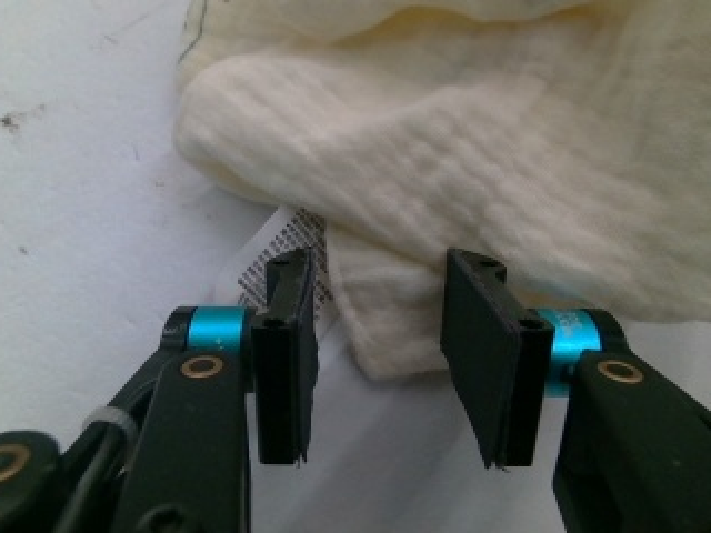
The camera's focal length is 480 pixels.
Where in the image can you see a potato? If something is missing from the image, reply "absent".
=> absent
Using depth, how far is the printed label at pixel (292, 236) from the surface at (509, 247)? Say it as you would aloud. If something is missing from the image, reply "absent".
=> two inches
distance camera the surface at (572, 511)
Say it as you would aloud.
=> three inches
